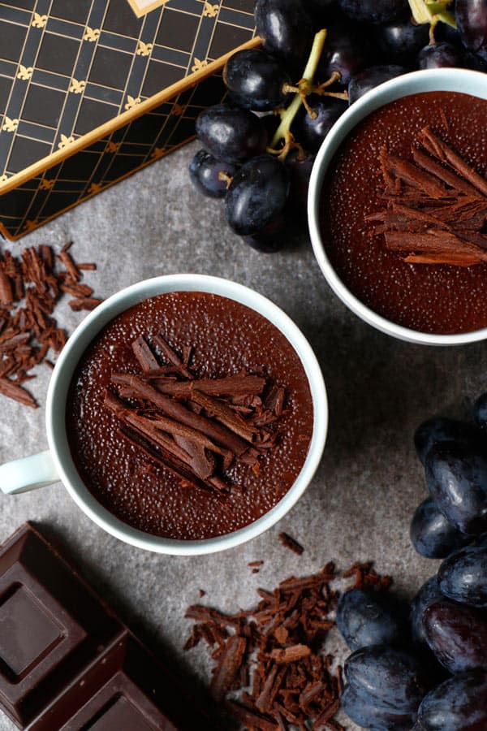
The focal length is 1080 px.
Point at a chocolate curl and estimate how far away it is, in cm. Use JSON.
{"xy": [179, 413], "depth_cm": 30.3}
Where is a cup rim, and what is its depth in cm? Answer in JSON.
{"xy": [92, 332], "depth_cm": 31.0}
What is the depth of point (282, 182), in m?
0.317
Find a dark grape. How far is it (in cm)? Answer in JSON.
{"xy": [387, 677], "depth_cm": 32.0}
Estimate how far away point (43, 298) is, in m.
0.362
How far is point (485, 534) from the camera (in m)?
0.319
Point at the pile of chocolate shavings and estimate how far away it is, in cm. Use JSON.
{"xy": [194, 415], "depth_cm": 30.4}
